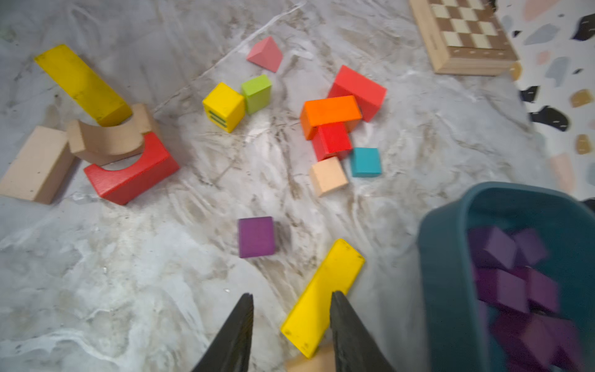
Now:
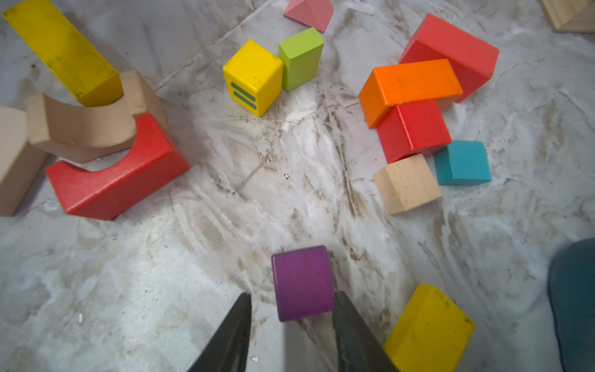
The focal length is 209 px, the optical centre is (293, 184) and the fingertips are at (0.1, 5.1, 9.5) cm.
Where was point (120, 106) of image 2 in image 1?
[129, 126]
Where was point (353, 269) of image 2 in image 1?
[293, 232]
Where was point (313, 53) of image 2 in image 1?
[265, 91]
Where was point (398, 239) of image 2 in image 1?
[323, 212]
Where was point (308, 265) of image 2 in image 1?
[259, 226]
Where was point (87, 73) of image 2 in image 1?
[103, 102]
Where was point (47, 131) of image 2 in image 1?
[83, 144]
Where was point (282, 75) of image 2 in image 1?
[244, 105]
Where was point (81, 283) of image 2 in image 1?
[104, 247]
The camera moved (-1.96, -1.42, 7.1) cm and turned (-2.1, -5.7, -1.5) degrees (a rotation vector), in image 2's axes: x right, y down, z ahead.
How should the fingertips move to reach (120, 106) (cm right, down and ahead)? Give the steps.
In image 1: (129, 126)
Lens distortion: small
With the camera's turn undone = (129, 126) rotated by (2.1, 5.7, 1.5) degrees = (160, 118)
Shift in x = 160 − 120 = 40 px
Pixels from centre = 160 − 293 = -133 px
Depth = (focal length × move right − pixels from centre × move ahead) / shift = (209 × (-1.96) − (-133) × 7.1) / 40 = (-409.64 − (-944.3)) / 40 = 534.66 / 40 = 13.4 cm
Right of the camera ≈ -11.1 cm
Down from the camera ≈ -4.6 cm
From the fingertips = (right, down, depth) − fingertips = (-11.1, -4.6, 13.4) − (0.1, 5.1, 9.5) = (-11.2, -9.7, 3.9) cm
Would the fingertips close on that exact spot? no
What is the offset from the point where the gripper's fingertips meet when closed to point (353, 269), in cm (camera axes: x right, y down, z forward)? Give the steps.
In image 1: (293, 232)
Lens distortion: small
With the camera's turn undone = (293, 232) rotated by (2.1, 5.7, 1.5) degrees = (313, 224)
Shift in y = 224 − 269 = -45 px
Pixels from centre = 224 − 184 = 40 px
Depth = (focal length × move down − pixels from centre × move ahead) / shift = (209 × (-1.42) − 40 × 7.1) / (-45) = (-296.78 − 284) / (-45) = -580.78 / (-45) = 12.9 cm
Right of the camera ≈ 3.7 cm
Down from the camera ≈ 4.9 cm
From the fingertips = (right, down, depth) − fingertips = (3.7, 4.9, 12.9) − (0.1, 5.1, 9.5) = (3.6, -0.2, 3.4) cm
Would the fingertips close on that exact spot? no
